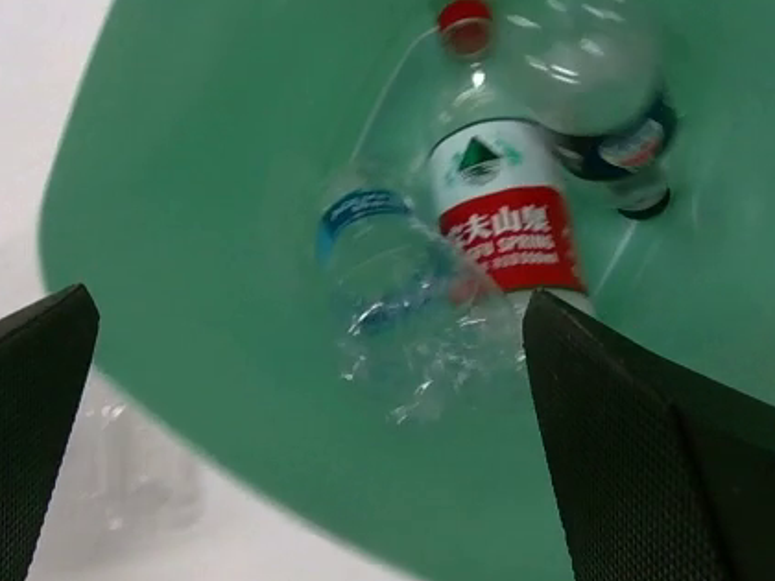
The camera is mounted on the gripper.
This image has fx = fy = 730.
**Is the red-labelled bottle seen at [495, 220] still farther away than 6.4 cm along the line the tool tip is pointing?**
Yes

**Is the gripper currently to the right of the black-labelled bottle seen at [609, 128], so that it must move left?**
No

**Would a 30 cm advance of the TCP along its approach vector fall short of the black-labelled bottle seen at [609, 128]?**
No

**Side of the red-labelled bottle seen at [495, 220] with respect to the end effector: left or right?**
Right

